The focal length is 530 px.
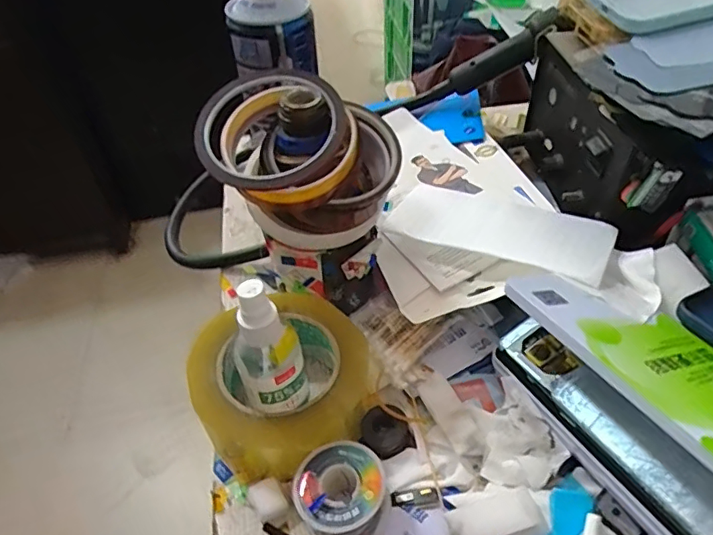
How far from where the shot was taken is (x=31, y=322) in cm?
148.0

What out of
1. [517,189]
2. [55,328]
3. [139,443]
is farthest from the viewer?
[55,328]

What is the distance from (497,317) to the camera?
1.293 feet

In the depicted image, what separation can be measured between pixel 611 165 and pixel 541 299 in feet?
0.50

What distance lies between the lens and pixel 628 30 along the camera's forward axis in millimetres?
423

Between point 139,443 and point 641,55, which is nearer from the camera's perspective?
point 641,55

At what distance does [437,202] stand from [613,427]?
0.23 m

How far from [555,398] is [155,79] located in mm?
613

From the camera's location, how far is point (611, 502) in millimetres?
310

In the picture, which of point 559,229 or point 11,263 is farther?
point 11,263

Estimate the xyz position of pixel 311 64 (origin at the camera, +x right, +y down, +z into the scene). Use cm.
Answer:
(-3.7, -16.9, 44.2)

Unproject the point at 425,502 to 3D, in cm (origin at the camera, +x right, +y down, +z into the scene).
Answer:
(4.3, 14.6, 32.9)

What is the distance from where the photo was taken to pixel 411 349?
38.6cm

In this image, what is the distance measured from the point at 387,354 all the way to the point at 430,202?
150 millimetres

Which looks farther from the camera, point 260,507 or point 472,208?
point 472,208

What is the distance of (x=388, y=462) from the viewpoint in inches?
13.55

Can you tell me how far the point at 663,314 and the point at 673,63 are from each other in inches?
7.16

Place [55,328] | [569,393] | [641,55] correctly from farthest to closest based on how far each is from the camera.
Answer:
[55,328] → [641,55] → [569,393]

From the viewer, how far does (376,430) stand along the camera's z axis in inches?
14.02

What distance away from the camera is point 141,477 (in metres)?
1.15

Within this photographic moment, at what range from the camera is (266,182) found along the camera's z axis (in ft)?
1.00

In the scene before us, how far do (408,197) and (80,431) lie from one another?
1.09 m

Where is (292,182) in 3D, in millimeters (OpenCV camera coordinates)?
(-37, -49, 307)
